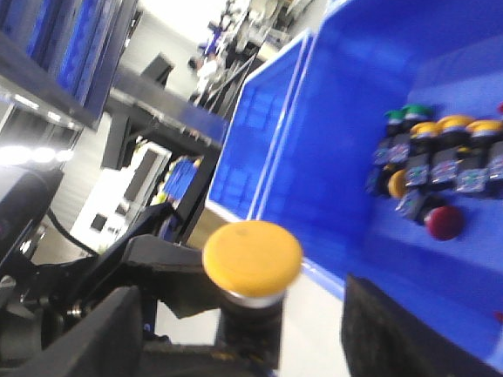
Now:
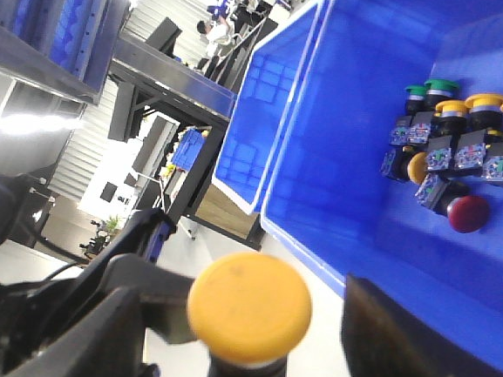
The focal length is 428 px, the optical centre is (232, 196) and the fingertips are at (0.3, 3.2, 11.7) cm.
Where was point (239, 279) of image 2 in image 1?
[244, 238]
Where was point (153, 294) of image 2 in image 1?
[169, 264]
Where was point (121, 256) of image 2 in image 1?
[139, 236]
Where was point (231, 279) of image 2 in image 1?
[238, 238]
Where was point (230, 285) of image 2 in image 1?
[237, 242]
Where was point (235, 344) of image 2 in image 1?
[244, 281]
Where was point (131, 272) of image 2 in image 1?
[149, 248]
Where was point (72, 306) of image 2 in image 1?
[97, 278]
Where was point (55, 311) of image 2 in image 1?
[83, 281]
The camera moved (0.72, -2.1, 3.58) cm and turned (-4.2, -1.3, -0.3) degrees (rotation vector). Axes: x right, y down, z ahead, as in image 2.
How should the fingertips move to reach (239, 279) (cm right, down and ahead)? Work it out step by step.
Same point in image 1: (244, 238)
Lens distortion: small
Corrected for the turn = (244, 238) rotated by (4.2, 1.3, 0.3) degrees = (254, 207)
Shift in y = 207 − 279 = -72 px
Pixels from centre = 207 − 196 = 11 px
Depth = (focal length × move down − pixels from centre × move ahead) / shift = (428 × (-2.1) − 11 × 3.58) / (-72) = (-898.8 − 39.38) / (-72) = -938.18 / (-72) = 13.0 cm
Right of the camera = (x − centre x) × depth / focal length = (239 − 232) × 13.0 / 428 = 0.2 cm
Down from the camera = (y − centre y) × depth / focal length = (279 − 196) × 13.0 / 428 = 2.5 cm
From the fingertips = (right, down, depth) − fingertips = (0.2, 2.5, 13.0) − (0.3, 3.2, 11.7) = (-0.1, -0.7, 1.3) cm
Between the fingers? maybe
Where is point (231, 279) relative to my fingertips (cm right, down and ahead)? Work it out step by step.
Same point in image 1: (238, 238)
Lens distortion: small
Corrected for the turn = (238, 238) rotated by (4.2, 1.3, 0.3) degrees = (248, 207)
Shift in y = 207 − 279 = -72 px
Pixels from centre = 207 − 196 = 11 px
Depth = (focal length × move down − pixels from centre × move ahead) / shift = (428 × (-2.1) − 11 × 3.58) / (-72) = (-898.8 − 39.38) / (-72) = -938.18 / (-72) = 13.0 cm
Right of the camera = (x − centre x) × depth / focal length = (231 − 232) × 13.0 / 428 = 0.0 cm
Down from the camera = (y − centre y) × depth / focal length = (279 − 196) × 13.0 / 428 = 2.5 cm
From the fingertips = (right, down, depth) − fingertips = (0.0, 2.5, 13.0) − (0.3, 3.2, 11.7) = (-0.3, -0.7, 1.3) cm
Between the fingers? maybe
